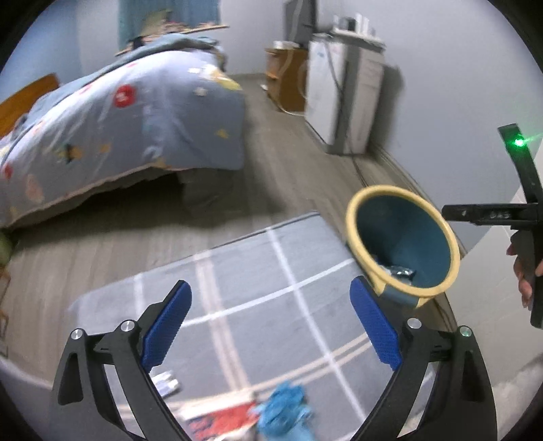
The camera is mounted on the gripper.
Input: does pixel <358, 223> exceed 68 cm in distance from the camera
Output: No
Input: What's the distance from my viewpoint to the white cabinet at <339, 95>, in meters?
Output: 0.753 m
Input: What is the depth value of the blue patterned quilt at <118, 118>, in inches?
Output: 17.1 in
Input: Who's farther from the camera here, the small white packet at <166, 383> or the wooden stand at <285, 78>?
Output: The wooden stand
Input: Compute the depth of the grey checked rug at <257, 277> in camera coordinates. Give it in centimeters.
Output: 31.2 cm
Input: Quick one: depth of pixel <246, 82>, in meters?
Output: 2.228 m
